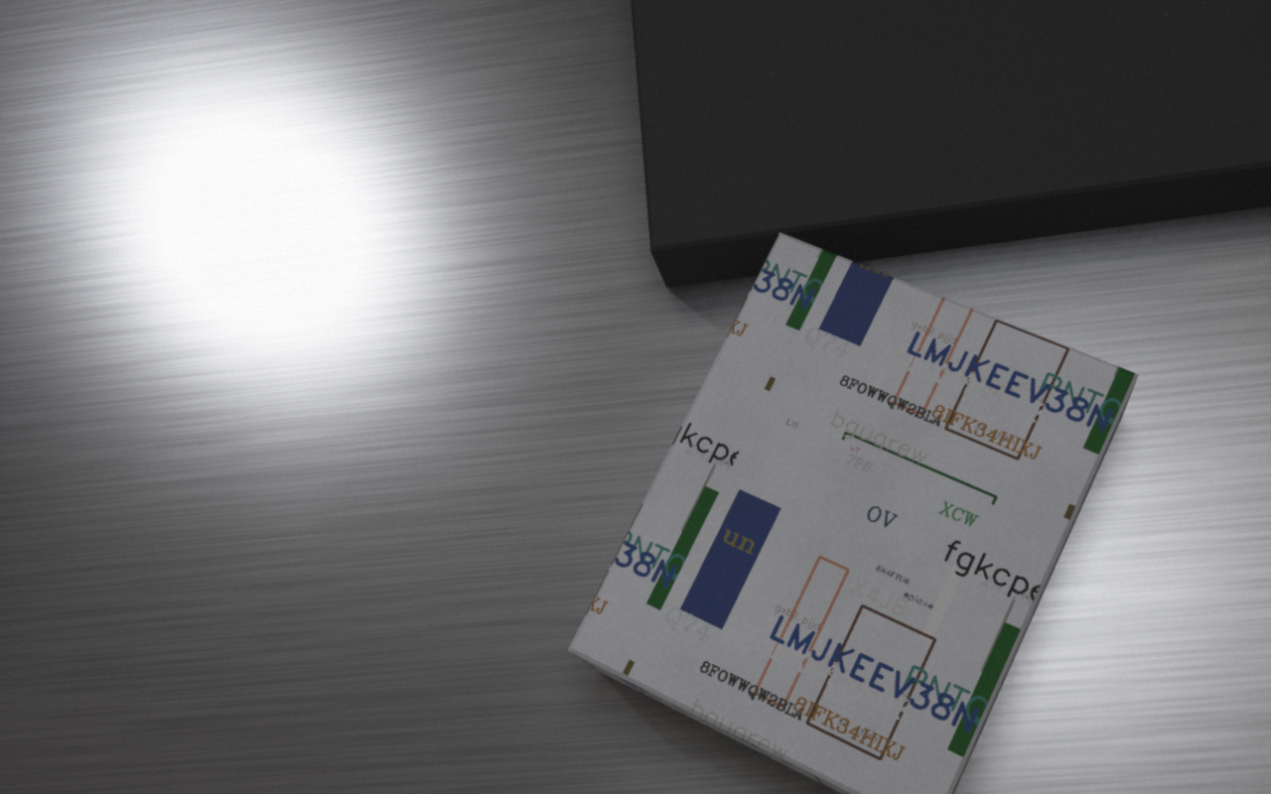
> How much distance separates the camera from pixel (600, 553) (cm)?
34.2 cm.
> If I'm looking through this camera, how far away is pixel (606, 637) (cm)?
30.5 cm.
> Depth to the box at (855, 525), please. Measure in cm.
30.3 cm.
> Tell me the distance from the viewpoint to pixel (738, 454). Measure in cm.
31.1 cm.
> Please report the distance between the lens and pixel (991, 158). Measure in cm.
32.8 cm.
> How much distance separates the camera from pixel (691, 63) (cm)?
34.8 cm.
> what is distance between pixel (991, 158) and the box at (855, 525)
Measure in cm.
8.5 cm.
